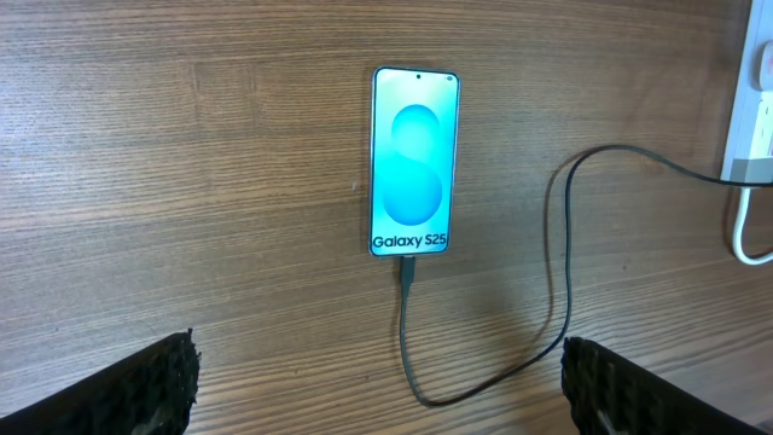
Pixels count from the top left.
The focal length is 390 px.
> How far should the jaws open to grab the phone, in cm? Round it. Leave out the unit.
7
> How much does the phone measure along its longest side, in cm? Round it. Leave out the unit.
14
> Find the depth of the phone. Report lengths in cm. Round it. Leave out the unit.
30
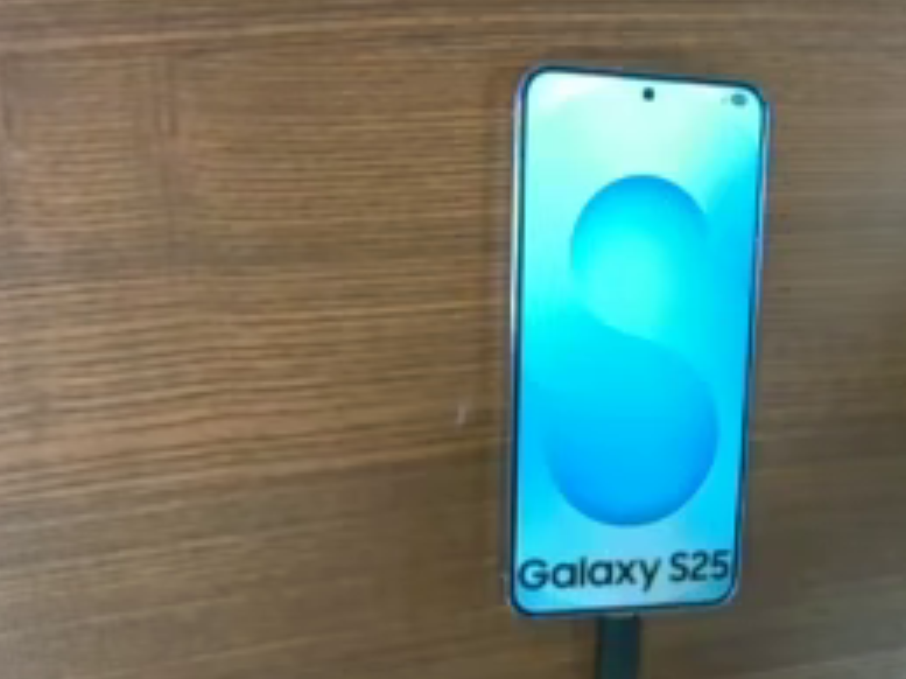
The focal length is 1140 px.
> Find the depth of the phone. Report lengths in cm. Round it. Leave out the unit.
30
